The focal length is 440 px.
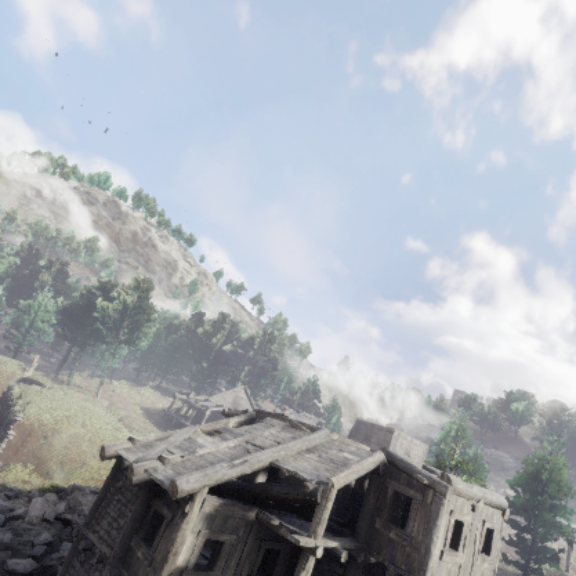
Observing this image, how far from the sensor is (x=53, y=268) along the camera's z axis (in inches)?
2322

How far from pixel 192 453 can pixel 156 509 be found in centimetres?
198

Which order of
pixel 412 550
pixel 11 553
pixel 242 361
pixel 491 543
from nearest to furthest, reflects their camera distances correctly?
pixel 412 550, pixel 491 543, pixel 11 553, pixel 242 361

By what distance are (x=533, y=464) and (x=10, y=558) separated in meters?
31.0

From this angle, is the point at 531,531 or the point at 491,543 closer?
the point at 491,543

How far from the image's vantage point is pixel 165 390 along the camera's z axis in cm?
7012

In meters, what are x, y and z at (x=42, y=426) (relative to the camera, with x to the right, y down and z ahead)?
(-14.73, 8.52, 26.26)

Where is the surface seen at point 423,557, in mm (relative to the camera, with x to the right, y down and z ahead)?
(3765, 7526, 11213)

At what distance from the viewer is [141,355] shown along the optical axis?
231 ft

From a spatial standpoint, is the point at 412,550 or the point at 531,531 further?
the point at 531,531

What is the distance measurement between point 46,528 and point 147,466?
34.2 feet

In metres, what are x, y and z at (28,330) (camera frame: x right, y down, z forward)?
(-31.62, 5.80, 55.09)

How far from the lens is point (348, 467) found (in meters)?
12.5

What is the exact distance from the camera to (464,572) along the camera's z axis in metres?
12.3

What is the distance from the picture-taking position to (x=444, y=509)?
38.2 ft

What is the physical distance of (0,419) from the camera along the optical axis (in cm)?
3023

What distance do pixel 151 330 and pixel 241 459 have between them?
141ft

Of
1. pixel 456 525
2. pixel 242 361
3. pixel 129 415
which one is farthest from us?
pixel 242 361

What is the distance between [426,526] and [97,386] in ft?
160

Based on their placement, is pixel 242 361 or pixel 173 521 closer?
pixel 173 521

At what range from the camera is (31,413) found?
86.4 ft

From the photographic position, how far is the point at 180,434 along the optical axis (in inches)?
629

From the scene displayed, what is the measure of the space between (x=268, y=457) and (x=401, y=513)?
962 centimetres
